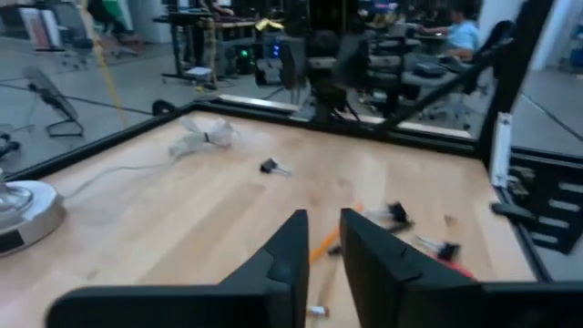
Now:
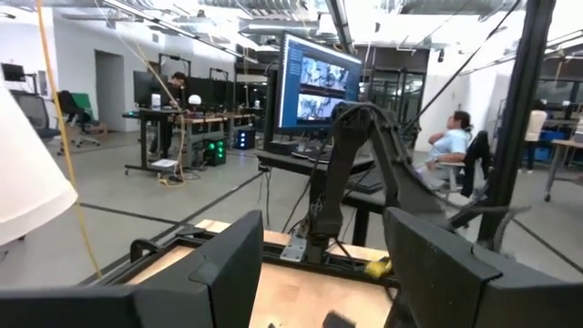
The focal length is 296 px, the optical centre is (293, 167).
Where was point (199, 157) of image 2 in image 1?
[231, 65]
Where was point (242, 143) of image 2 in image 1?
[276, 52]
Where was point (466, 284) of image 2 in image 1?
on the gripper
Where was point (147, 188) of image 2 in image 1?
[184, 95]
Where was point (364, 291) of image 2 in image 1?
[368, 145]
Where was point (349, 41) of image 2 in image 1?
out of view
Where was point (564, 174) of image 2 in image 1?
out of view
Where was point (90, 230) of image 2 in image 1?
hidden
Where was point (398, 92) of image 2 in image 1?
out of view
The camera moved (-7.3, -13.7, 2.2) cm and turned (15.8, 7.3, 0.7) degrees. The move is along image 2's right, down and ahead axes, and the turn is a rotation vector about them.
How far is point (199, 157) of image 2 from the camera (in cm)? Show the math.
Match in image 1: (231, 65)
Lens distortion: small
Corrected for the turn = (231, 65) rotated by (-15.8, -7.3, -0.7) degrees = (194, 149)
Disparity in y = 149 − 157 = -8 px, too small to triangulate
Depth by eye ≈ 506.9 cm
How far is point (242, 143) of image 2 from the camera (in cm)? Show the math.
Match in image 1: (276, 52)
Lens distortion: small
Corrected for the turn = (276, 52) rotated by (-15.8, -7.3, -0.7) degrees = (239, 138)
Disparity in y = 138 − 143 = -5 px, too small to triangulate
Depth by eye ≈ 618.4 cm
